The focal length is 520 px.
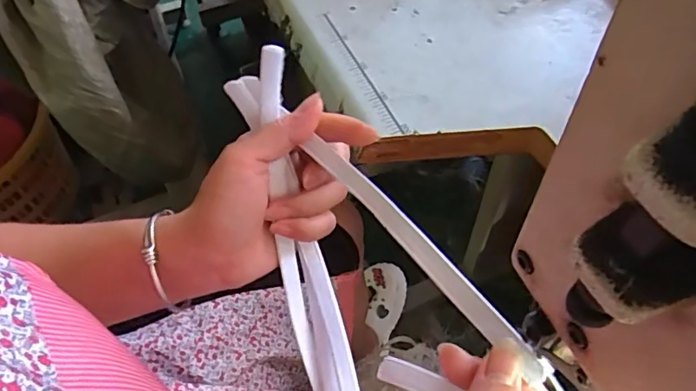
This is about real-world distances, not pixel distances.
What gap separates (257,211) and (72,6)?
516 mm

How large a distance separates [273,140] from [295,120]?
0.058 feet

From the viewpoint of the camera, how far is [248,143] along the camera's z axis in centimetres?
31.3

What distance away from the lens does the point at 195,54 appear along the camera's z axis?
5.404ft

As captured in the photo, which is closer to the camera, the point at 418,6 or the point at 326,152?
the point at 326,152

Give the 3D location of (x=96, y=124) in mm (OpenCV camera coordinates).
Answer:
(-361, -101, 755)

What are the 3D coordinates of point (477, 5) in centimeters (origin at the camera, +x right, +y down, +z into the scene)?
(14.4, -21.2, 59.1)

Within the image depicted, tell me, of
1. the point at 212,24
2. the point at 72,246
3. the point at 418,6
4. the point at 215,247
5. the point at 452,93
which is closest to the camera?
the point at 215,247

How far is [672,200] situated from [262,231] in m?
0.27

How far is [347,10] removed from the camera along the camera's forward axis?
1.970ft

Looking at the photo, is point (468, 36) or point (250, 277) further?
point (468, 36)

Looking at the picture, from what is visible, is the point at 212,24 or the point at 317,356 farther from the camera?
the point at 212,24

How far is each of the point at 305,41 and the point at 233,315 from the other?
12.08 inches

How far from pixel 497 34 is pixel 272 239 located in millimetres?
373

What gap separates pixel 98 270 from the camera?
1.119 feet

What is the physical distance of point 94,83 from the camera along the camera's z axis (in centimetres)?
71.5

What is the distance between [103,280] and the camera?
0.34m

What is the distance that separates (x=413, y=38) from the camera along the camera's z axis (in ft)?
1.87

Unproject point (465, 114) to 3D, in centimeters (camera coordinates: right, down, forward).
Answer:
(11.2, -7.7, 50.0)

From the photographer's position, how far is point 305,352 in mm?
345

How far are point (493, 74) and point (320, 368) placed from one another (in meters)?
0.34

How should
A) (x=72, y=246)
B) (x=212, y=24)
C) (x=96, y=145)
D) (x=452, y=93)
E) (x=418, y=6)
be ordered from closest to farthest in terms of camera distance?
1. (x=72, y=246)
2. (x=452, y=93)
3. (x=418, y=6)
4. (x=96, y=145)
5. (x=212, y=24)

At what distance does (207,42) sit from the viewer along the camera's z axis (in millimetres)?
1647
